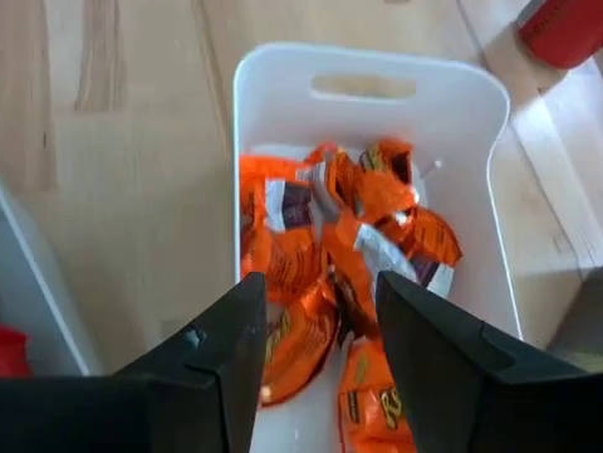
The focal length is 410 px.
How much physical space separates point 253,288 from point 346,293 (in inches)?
4.42

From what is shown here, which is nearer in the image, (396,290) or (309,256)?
(396,290)

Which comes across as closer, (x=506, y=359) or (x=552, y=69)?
(x=506, y=359)

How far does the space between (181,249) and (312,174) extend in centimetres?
8.4

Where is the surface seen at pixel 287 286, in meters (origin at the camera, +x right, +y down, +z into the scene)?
(-0.007, 0.030, 0.207)

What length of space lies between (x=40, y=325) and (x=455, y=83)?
9.39 inches

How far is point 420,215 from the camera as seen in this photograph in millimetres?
232

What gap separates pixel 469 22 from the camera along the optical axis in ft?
1.100

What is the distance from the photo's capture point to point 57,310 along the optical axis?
5.17 inches

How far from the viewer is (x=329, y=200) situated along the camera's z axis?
223mm

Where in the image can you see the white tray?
(371,76)

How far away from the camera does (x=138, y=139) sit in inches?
9.43

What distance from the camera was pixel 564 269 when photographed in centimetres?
28.0

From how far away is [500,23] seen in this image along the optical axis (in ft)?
1.127

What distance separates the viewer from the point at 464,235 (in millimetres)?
230

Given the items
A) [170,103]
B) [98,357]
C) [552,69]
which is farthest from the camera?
[552,69]

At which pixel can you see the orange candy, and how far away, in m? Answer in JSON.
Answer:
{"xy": [352, 252], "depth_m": 0.191}

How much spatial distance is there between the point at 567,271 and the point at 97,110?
1.049 feet

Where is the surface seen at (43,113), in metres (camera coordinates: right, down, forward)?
(-0.149, -0.065, 0.231)
